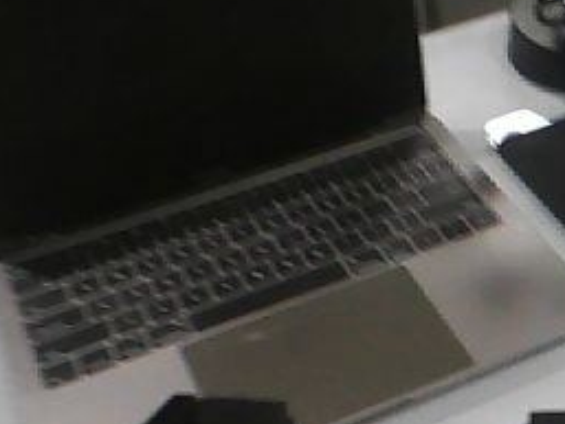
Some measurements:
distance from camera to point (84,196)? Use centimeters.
66.1 cm
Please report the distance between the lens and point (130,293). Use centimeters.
62.1 cm
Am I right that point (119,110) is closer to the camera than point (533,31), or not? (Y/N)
Y
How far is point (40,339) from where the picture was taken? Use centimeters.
60.2 cm
